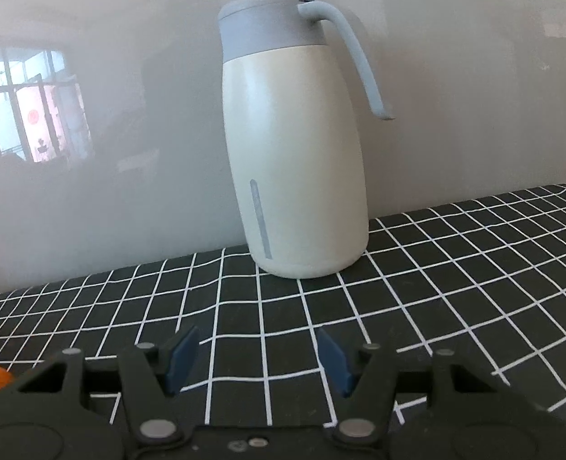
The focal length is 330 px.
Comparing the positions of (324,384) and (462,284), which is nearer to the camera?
(324,384)

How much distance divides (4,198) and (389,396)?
0.562m

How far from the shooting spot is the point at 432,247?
0.341 meters

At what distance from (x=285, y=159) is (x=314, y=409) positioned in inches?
7.68

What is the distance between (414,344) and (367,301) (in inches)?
2.57

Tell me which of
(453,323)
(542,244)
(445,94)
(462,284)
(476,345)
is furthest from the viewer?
(445,94)

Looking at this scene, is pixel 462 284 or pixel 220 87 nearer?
pixel 462 284

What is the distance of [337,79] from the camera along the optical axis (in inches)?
10.75

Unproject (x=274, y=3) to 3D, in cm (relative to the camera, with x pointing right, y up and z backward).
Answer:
(-0.3, 19.0, -23.6)

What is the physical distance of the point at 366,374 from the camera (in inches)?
2.97

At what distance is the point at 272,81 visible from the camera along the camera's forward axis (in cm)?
26.1

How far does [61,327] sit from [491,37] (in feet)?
2.225

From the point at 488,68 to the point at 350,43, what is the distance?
29.8 cm

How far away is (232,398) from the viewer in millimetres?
204

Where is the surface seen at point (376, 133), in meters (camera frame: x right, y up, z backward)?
(0.119, 0.123, -0.404)

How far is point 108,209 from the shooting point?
412mm

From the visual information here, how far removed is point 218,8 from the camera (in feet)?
1.103

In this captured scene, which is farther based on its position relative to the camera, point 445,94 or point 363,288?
point 445,94

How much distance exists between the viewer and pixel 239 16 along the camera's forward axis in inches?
9.75

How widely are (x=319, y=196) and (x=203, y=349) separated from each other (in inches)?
6.36

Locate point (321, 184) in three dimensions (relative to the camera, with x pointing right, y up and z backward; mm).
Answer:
(33, 40, -289)

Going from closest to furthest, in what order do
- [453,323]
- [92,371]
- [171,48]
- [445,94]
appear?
[92,371] → [453,323] → [171,48] → [445,94]

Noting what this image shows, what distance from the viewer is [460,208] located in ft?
1.356
